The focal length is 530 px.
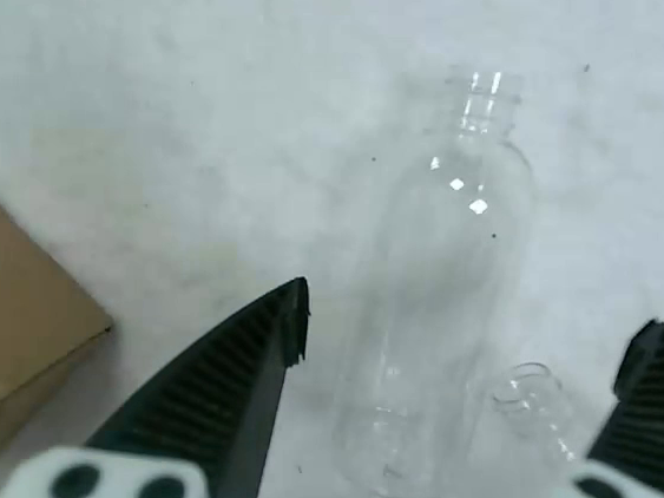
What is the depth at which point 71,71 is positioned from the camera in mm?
176

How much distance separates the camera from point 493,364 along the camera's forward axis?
17.0 centimetres

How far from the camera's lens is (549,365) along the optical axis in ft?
0.55

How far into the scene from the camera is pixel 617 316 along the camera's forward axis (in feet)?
0.53

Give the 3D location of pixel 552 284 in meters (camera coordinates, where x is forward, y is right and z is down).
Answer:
(0.162, 0.068, 0.011)

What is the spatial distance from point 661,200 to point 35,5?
0.666 ft

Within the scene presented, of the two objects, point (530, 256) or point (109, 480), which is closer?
point (109, 480)

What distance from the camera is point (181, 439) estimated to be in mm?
86

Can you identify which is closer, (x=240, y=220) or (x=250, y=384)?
(x=250, y=384)

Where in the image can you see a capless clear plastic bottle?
(436, 300)

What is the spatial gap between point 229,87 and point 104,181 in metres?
0.05

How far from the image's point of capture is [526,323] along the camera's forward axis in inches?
6.54

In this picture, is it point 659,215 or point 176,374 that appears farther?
point 659,215

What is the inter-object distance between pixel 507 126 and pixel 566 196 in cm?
2.7

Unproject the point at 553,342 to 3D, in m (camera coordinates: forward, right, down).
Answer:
(0.166, 0.069, 0.029)

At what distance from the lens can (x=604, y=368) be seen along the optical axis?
0.540ft

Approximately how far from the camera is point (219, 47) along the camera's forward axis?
167mm

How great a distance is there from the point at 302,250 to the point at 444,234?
46mm
